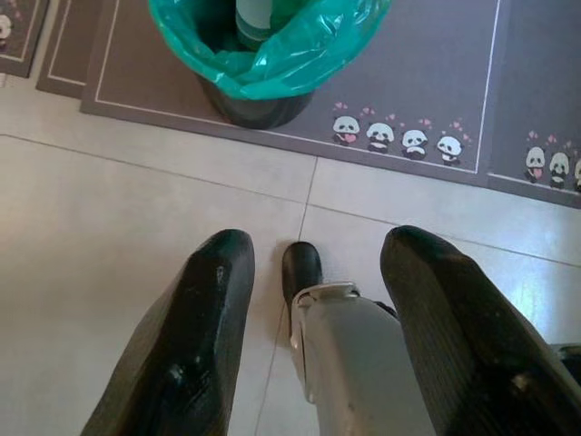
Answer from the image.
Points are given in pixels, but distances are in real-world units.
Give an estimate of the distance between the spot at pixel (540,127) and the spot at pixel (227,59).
617 millimeters
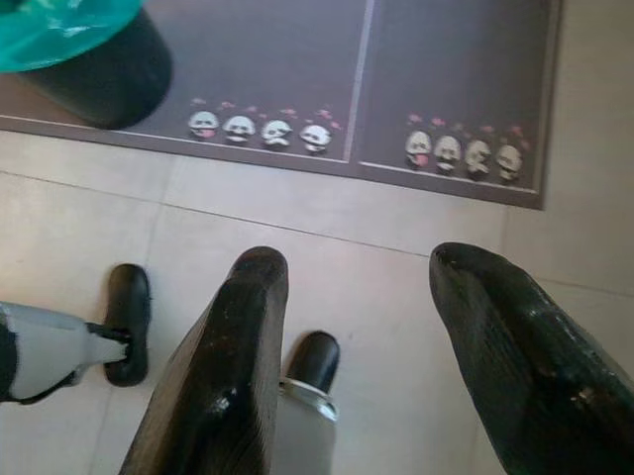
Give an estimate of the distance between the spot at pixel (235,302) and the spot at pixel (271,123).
640 millimeters
